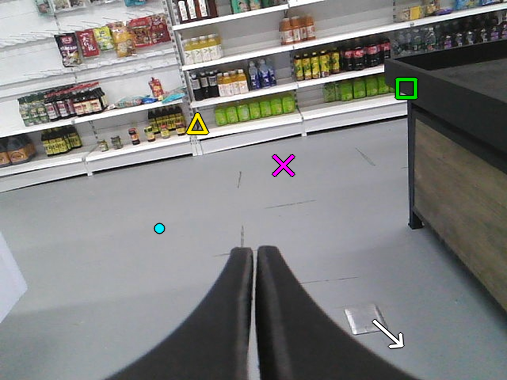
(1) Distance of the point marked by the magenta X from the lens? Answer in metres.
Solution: About 2.74 meters from the camera.
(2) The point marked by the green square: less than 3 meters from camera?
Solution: Yes.
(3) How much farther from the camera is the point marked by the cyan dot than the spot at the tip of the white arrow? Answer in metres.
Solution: 0.96 meters, approximately.
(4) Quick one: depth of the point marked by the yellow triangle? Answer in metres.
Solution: Looks like 3.56 meters.
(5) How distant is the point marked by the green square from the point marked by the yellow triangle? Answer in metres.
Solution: The distance is about 2.42 meters.
